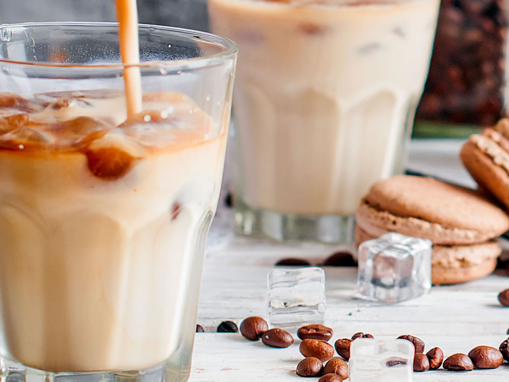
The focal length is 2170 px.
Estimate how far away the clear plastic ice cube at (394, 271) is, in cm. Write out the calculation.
Endpoints: (358, 267), (431, 267)
Physical size ~ 2.6 cm
Apparent size = 431 - 358 = 73 px
Depth = focal length * physical size / apparent size = 2170 * 2.6 / 73 = 77.3 cm
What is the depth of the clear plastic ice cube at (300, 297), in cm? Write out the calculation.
Endpoints: (297, 267), (297, 325)
Physical size ~ 2.0 cm
Apparent size = 325 - 267 = 58 px
Depth = focal length * physical size / apparent size = 2170 * 2.0 / 58 = 74.8 cm
